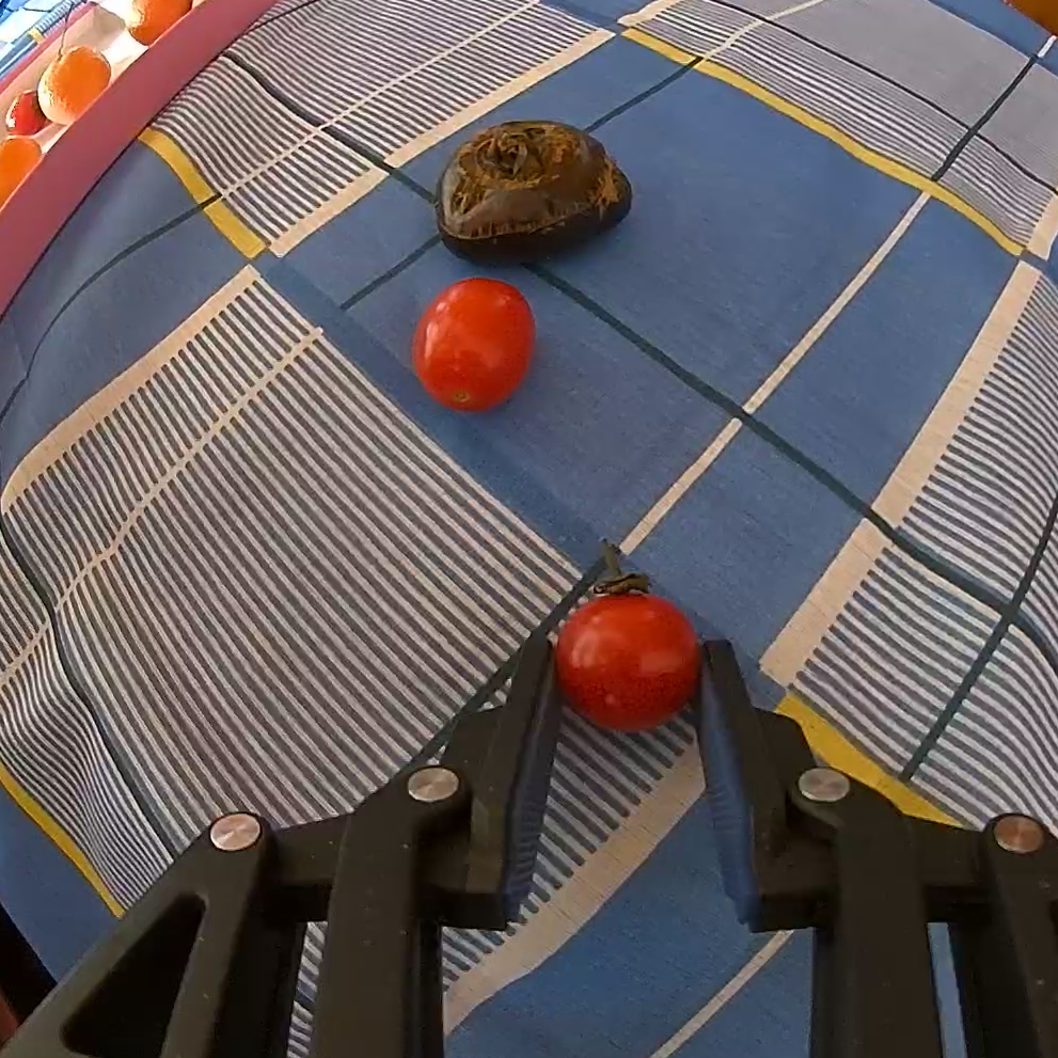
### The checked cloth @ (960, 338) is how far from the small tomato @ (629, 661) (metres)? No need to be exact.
0.12 metres

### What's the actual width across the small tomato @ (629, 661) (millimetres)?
26 millimetres

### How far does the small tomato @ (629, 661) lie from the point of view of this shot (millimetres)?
107 millimetres

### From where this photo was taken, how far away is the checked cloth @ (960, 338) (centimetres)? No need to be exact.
16 centimetres

